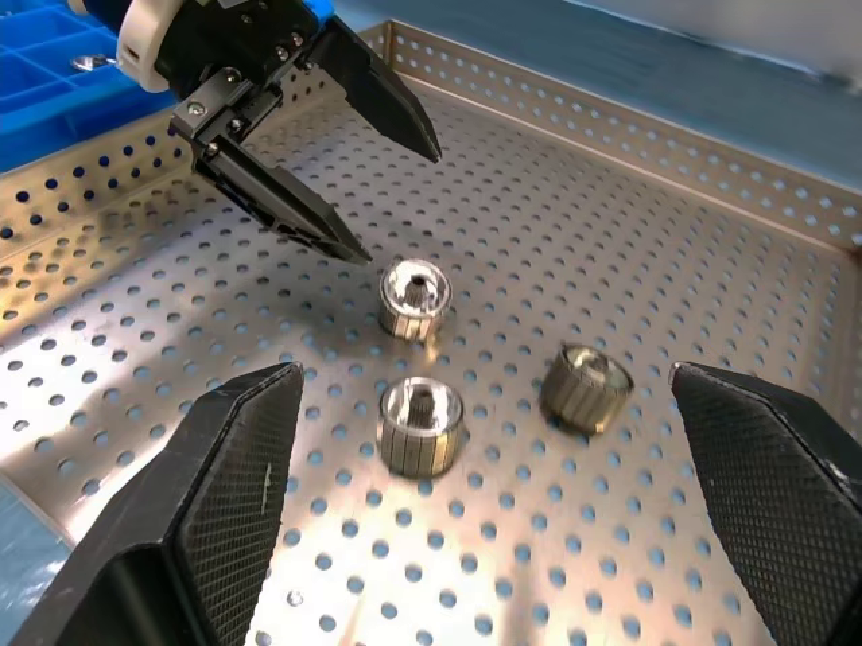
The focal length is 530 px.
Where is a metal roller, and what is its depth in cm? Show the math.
Position in the image: (587, 386)
Endpoints: (550, 371), (622, 407)
Size in the image = √((622 − 550)² + (407 − 371)²) = 80 px
Real size ≈ 3.5 cm
Depth = focal length × real size ÷ size in the image = 530 × 3.5 ÷ 80 = 23.2 cm
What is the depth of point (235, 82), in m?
0.206
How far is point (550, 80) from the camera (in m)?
0.414
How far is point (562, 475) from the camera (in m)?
0.220
